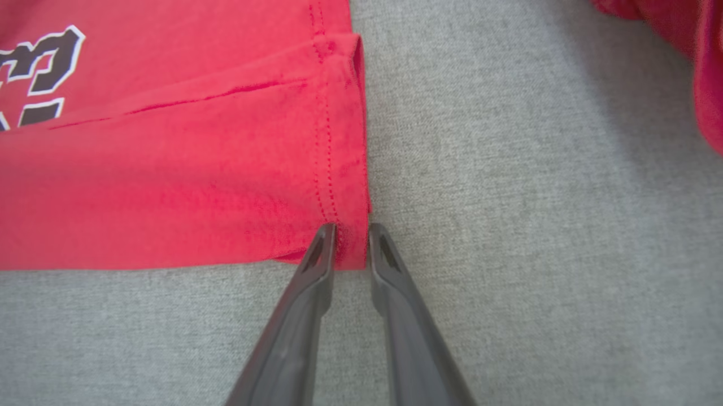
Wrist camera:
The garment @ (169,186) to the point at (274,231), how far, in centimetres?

4.5 centimetres.

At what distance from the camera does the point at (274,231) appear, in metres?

0.098 metres.

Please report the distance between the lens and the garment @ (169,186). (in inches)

4.1 inches.

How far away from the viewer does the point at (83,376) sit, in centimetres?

10.4 centimetres.

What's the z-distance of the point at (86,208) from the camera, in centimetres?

10.8 centimetres.

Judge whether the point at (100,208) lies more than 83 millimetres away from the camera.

Yes.

